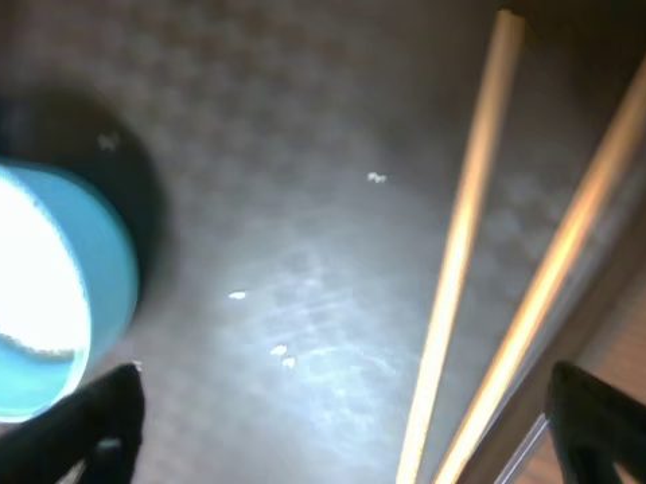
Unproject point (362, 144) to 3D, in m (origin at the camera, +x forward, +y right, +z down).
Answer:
(0.178, 0.017, -0.040)

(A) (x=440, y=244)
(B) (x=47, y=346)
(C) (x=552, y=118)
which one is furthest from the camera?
(B) (x=47, y=346)

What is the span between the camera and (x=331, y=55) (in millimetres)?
173

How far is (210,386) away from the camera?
23.0cm

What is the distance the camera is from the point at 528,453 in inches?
3.20

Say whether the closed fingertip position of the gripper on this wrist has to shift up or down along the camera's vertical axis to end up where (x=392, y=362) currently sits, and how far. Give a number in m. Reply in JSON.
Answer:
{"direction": "down", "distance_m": 0.021}

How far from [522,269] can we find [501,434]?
78 millimetres

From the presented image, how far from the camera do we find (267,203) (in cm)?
19.6

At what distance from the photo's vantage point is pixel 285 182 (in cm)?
19.1

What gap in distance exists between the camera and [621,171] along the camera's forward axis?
0.505 ft

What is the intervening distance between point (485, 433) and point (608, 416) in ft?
0.49

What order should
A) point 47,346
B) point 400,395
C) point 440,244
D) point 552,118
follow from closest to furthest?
point 552,118 → point 440,244 → point 400,395 → point 47,346

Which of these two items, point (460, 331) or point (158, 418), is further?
point (460, 331)

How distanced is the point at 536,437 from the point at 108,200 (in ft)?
0.69

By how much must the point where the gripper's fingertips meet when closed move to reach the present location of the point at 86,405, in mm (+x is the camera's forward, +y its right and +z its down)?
(-26, -41, -9)

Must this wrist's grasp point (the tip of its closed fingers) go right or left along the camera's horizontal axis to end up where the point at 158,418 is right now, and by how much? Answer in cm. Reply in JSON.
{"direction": "left", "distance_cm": 3.5}

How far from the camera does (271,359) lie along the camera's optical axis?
21.5 cm

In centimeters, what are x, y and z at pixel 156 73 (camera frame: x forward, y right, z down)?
(19.5, -7.3, -7.4)

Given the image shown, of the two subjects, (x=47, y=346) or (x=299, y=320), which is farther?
(x=47, y=346)

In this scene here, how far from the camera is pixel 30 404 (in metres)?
0.21

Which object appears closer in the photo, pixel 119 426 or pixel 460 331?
pixel 119 426

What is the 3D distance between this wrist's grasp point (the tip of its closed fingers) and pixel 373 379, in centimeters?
11.4

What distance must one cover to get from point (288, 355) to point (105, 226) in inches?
4.03

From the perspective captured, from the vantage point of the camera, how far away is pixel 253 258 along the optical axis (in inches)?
8.05

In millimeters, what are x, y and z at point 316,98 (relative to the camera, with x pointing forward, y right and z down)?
(179, -2, -59)

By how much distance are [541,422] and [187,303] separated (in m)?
0.18

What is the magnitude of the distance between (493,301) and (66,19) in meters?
0.23
